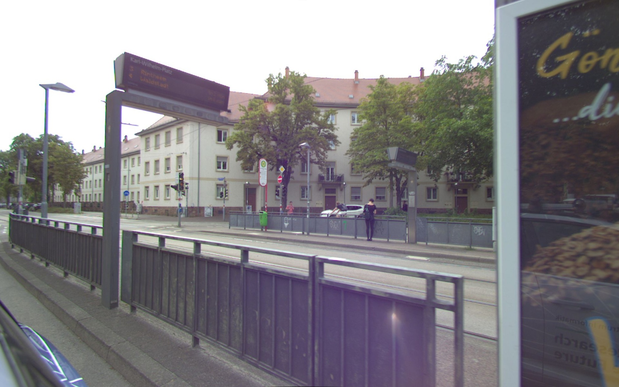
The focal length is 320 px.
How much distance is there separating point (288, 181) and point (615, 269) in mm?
28959

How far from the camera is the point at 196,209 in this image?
34.1m

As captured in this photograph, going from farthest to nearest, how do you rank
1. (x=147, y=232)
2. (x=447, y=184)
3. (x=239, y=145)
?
(x=447, y=184) → (x=239, y=145) → (x=147, y=232)

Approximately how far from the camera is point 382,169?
2441cm

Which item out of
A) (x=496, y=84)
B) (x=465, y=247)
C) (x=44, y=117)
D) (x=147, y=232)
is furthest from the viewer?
(x=147, y=232)

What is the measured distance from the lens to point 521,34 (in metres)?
1.31

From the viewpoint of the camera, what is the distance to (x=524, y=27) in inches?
51.1

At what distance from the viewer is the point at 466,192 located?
1463 inches

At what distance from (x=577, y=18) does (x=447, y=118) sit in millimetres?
23705

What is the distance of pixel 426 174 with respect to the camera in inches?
1507

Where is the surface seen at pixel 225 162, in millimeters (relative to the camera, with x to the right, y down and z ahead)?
(-8754, -3288, 35715)

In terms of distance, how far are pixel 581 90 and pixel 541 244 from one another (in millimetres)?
9514

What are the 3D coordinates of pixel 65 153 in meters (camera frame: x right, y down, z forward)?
(-37.42, -6.00, 50.30)

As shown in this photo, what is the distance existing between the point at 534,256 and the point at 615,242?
1.88 meters

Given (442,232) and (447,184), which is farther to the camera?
(447,184)

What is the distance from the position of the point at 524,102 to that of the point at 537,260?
7.90 metres

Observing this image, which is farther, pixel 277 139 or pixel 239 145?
pixel 277 139

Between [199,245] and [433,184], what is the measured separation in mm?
32661

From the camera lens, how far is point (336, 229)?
44.8 ft

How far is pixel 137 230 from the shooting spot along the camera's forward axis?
1913 cm

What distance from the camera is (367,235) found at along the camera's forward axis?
1230 cm

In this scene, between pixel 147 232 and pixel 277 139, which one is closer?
pixel 147 232

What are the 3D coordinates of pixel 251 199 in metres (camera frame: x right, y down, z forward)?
(-6.12, 0.76, 37.37)
